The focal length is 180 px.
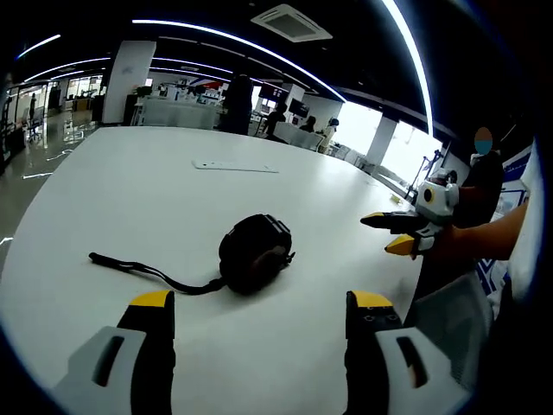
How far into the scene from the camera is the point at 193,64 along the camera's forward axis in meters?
4.380

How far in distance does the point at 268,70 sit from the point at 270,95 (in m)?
3.274

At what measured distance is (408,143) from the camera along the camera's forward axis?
3.890 meters

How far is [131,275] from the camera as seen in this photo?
161 millimetres

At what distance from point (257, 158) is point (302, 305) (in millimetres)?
617

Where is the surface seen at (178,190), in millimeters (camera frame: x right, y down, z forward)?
(-187, -42, 343)

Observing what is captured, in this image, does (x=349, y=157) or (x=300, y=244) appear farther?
(x=349, y=157)

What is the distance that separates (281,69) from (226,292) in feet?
21.363

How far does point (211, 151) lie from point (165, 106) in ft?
1.911

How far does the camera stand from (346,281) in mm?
274

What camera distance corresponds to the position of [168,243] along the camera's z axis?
22.6 centimetres

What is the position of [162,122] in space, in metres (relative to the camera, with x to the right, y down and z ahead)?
(-0.612, -0.507, 0.823)

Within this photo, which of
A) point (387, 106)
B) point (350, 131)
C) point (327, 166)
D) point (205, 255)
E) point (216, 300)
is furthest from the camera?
point (350, 131)

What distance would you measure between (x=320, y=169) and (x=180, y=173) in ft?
2.565

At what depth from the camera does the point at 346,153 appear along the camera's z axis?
5198 millimetres

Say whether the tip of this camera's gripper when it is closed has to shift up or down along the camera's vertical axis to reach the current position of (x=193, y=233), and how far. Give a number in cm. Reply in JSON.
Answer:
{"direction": "up", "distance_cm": 2.4}

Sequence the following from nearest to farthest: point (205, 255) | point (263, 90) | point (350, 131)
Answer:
point (205, 255)
point (263, 90)
point (350, 131)

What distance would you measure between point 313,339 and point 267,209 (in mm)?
277

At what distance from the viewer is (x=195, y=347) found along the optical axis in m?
0.128

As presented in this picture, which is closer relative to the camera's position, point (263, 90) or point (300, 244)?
point (300, 244)

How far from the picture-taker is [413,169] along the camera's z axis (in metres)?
3.818

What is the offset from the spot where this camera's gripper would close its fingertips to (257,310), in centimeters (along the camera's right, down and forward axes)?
(-1.7, 5.8, 7.4)

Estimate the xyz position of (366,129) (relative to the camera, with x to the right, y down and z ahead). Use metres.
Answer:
(3.218, -2.673, 4.905)

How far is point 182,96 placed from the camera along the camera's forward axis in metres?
3.888

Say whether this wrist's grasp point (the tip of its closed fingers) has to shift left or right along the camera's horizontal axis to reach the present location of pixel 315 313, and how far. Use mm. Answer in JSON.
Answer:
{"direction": "right", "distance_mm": 58}

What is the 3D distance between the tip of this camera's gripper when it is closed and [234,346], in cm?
9.1

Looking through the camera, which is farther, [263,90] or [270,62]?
[270,62]
